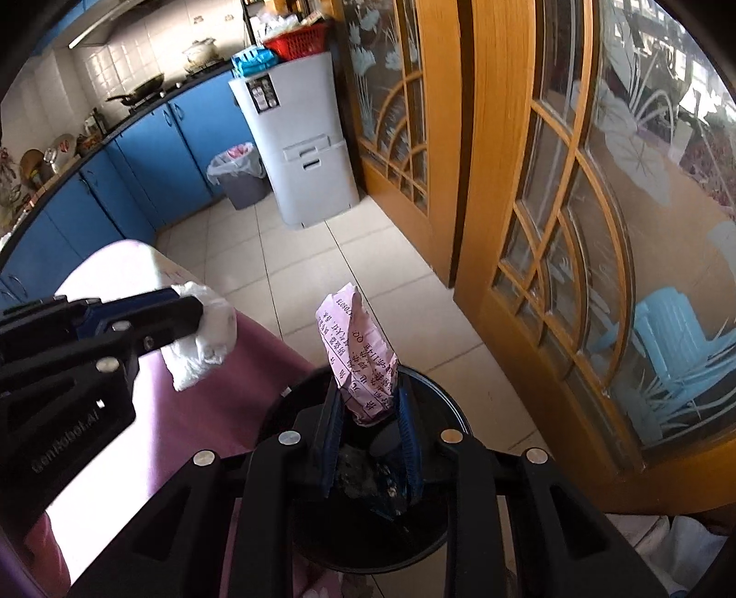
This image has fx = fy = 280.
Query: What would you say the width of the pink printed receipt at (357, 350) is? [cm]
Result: approx. 2.6 cm
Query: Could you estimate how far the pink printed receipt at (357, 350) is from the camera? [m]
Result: approx. 0.118 m
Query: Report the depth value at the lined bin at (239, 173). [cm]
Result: approx. 118.6 cm
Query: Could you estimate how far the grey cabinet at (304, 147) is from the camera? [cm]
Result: approx. 90.2 cm
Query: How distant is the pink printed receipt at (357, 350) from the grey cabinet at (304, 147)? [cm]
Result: approx. 102.9 cm
